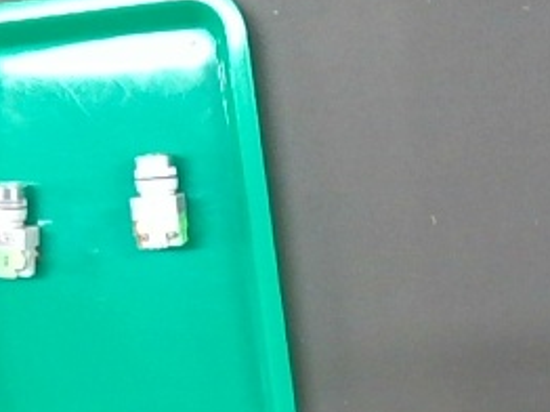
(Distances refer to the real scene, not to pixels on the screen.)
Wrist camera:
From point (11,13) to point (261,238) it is 216 mm.
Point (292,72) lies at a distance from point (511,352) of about 250 mm.
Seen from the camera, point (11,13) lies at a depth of 559 mm.
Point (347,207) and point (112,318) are 188 mm apart.
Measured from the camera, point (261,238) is 552 mm away.
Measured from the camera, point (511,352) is 572 mm away.
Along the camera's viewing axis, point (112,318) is 593 mm out.
